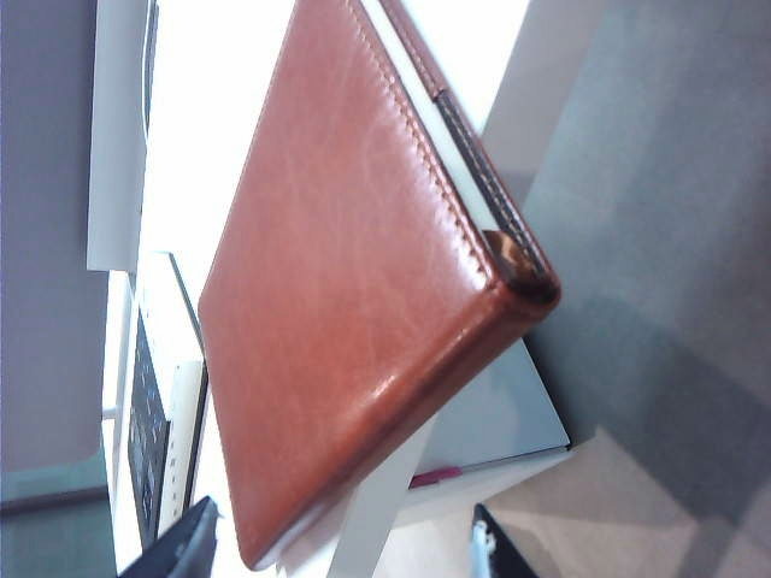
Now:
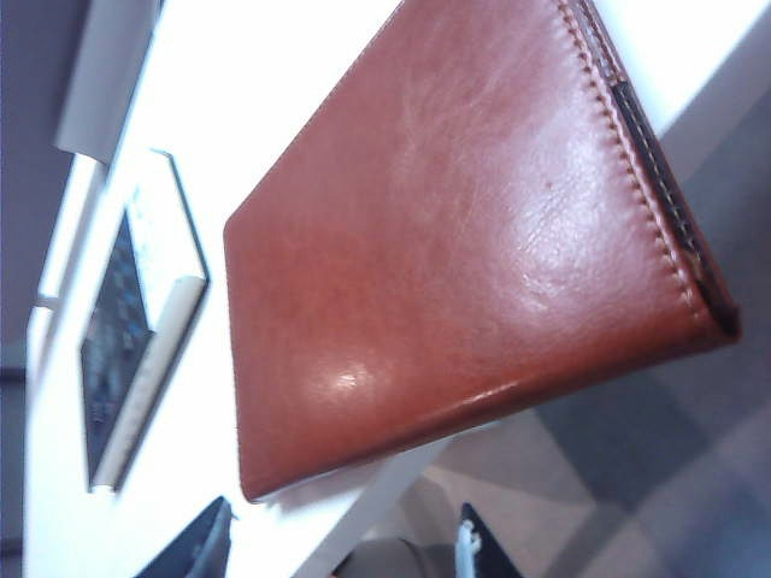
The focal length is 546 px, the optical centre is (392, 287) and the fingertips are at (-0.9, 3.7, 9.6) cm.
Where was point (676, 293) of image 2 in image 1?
[477, 273]
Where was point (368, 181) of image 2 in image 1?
[275, 237]
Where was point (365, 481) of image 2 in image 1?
[339, 528]
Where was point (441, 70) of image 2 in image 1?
[302, 120]
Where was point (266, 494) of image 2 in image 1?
[263, 557]
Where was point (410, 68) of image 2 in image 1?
[285, 125]
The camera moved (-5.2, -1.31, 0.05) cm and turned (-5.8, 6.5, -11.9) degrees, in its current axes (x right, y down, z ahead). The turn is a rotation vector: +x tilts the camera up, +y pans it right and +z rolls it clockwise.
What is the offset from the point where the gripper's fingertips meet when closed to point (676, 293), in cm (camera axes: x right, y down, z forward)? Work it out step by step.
Match in image 1: (477, 273)
Lens distortion: small
Without the rotation = (477, 273) rotated by (5.8, -6.5, 11.9) degrees = (422, 230)
Parallax in x = 422 - 676 = -254 px
Pixels from centre = 422 - 392 = 30 px
Depth = (focal length * move right - pixels from centre * move ahead) / parallax = (546 * (-5.2) - 30 * 0.05) / (-254) = (-2839.2 - 1.5) / (-254) = -2840.7 / (-254) = 11.2 cm
Right of the camera = (x - centre x) * depth / focal length = (676 - 392) * 11.2 / 546 = 5.8 cm
Down from the camera = (y - centre y) * depth / focal length = (293 - 287) * 11.2 / 546 = 0.1 cm
From the fingertips = (right, down, depth) - fingertips = (5.8, 0.1, 11.2) - (-0.9, 3.7, 9.6) = (6.7, -3.6, 1.6) cm
Would the fingertips close on that exact spot? no
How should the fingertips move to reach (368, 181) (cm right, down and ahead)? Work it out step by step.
Match in image 1: (275, 237)
Lens distortion: small
Without the rotation = (275, 237) rotated by (5.8, -6.5, 11.9) degrees = (226, 148)
Parallax in x = 226 - 368 = -142 px
Pixels from centre = 226 - 392 = -166 px
Depth = (focal length * move right - pixels from centre * move ahead) / parallax = (546 * (-5.2) - (-166) * 0.05) / (-142) = (-2839.2 - (-8.3)) / (-142) = -2830.9 / (-142) = 19.9 cm
Right of the camera = (x - centre x) * depth / focal length = (368 - 392) * 19.9 / 546 = -0.9 cm
Down from the camera = (y - centre y) * depth / focal length = (181 - 287) * 19.9 / 546 = -3.9 cm
From the fingertips = (right, down, depth) - fingertips = (-0.9, -3.9, 19.9) - (-0.9, 3.7, 9.6) = (0.0, -7.6, 10.3) cm
Would the fingertips close on that exact spot? no
